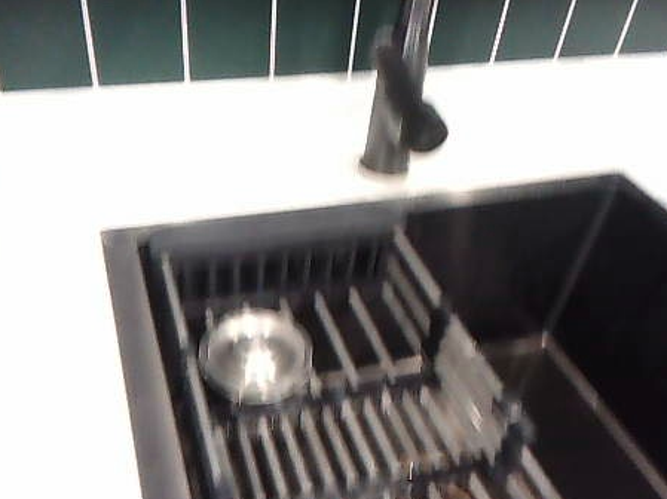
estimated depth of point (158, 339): 469 mm
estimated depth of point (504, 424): 436 mm
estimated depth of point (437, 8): 649 mm
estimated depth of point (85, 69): 568 mm
